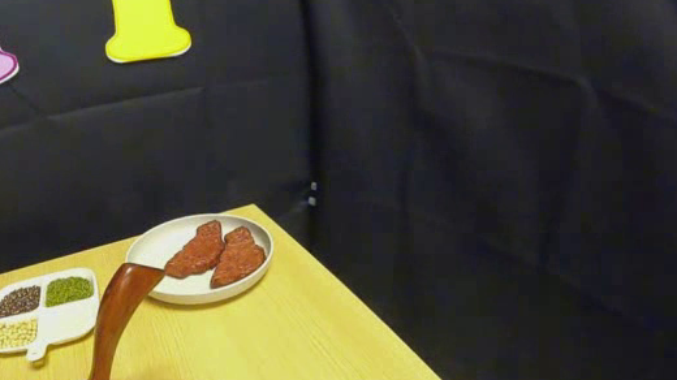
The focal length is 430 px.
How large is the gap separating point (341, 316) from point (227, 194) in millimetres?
474

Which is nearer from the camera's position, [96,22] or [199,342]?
[199,342]

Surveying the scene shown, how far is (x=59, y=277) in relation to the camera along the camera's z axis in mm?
455

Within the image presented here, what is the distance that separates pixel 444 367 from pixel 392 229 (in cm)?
35.0

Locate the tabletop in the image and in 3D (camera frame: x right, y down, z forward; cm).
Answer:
(352, 348), at (2.3, 17.0, 39.0)

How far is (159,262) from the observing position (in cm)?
51.0

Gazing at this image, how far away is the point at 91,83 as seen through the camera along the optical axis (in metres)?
0.596

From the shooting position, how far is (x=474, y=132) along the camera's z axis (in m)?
0.705

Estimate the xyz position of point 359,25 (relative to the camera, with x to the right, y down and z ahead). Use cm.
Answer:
(7.7, -36.2, 78.3)

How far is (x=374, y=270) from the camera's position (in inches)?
35.87

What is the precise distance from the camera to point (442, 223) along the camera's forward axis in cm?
78.7

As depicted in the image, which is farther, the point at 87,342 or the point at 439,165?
the point at 439,165

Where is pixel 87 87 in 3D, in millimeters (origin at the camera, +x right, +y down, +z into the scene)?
(-395, -212, 594)

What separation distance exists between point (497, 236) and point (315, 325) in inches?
17.29

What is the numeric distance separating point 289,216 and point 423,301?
0.365 metres

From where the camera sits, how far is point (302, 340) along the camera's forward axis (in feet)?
1.300

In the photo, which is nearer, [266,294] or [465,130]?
[266,294]

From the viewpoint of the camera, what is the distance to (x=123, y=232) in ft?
2.292
